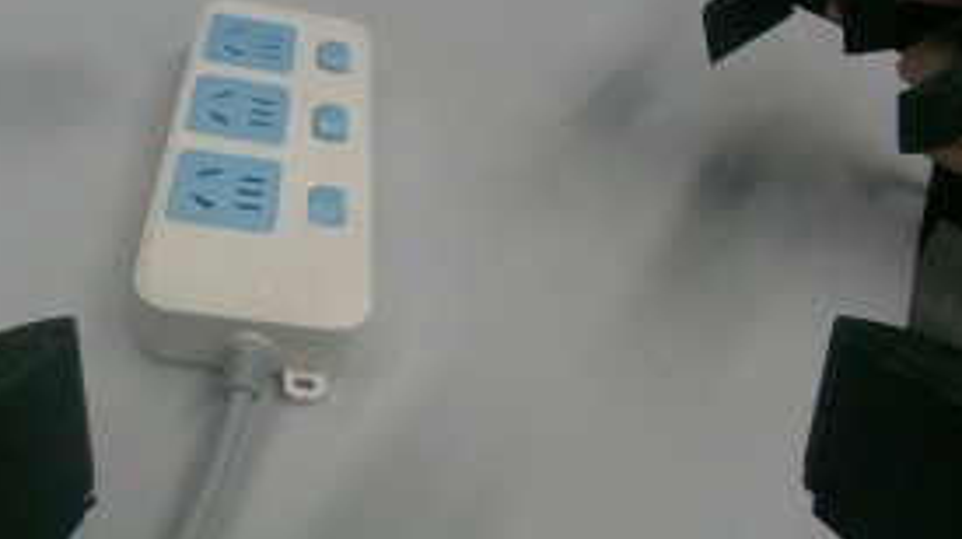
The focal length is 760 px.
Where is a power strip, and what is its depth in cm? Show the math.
Pixel: (257, 246)
Edge pixels: (163, 171), (370, 221)
Apparent size = √((370 - 163)² + (221 - 171)²) = 213 px
Actual size ≈ 6.9 cm
Depth = focal length × actual size / apparent size = 760 × 6.9 / 213 = 24.6 cm
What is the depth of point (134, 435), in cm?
21.7
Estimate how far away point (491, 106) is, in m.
0.349
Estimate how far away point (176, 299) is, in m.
0.215
